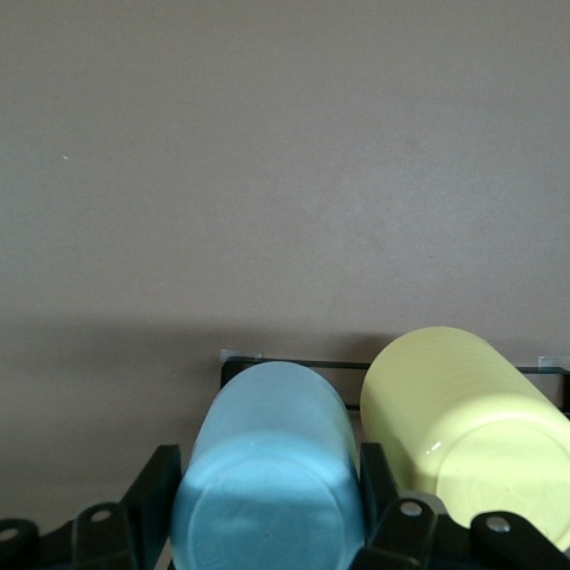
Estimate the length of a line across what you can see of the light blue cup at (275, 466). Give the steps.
True span: about 5.1 cm
Edge pixels: (188, 466), (354, 466)
Apparent span = 354 - 188 = 166 px
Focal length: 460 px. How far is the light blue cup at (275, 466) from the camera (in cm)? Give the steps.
Depth = focal length * true span / apparent span = 460 * 5.1 / 166 = 14.1 cm
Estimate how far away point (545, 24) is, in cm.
29.6
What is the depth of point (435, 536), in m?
0.109
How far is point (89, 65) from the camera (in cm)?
28.7
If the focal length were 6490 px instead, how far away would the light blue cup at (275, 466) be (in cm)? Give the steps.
Depth = focal length * true span / apparent span = 6490 * 5.1 / 166 = 199.4 cm
